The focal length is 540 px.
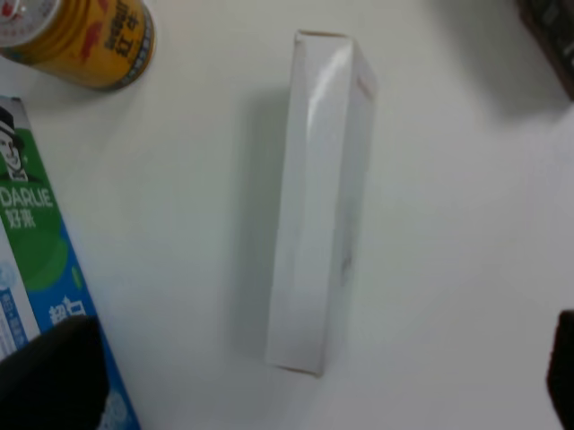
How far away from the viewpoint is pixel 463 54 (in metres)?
0.294

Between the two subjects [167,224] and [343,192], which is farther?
[167,224]

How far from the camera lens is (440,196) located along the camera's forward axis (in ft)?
0.972

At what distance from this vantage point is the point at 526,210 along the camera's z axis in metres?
0.288

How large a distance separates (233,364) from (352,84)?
0.175m

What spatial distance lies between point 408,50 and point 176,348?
217mm

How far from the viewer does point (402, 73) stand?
0.300 metres

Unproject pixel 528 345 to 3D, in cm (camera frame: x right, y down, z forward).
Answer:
(12.4, 6.6, 28.7)

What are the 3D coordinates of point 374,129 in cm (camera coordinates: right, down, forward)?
(4.6, -5.0, 30.3)

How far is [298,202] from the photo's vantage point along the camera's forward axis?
237 millimetres

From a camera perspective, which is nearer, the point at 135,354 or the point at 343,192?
the point at 343,192

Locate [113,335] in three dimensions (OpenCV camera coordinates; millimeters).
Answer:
(-108, 71, 333)

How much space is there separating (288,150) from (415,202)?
0.311ft

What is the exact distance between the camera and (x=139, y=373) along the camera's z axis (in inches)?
12.95

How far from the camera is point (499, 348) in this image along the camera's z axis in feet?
0.950

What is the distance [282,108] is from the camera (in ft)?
1.027

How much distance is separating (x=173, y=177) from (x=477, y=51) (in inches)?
7.27

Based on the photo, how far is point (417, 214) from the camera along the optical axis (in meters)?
0.298

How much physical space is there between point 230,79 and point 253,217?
0.082 meters

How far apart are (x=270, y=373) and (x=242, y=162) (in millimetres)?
123
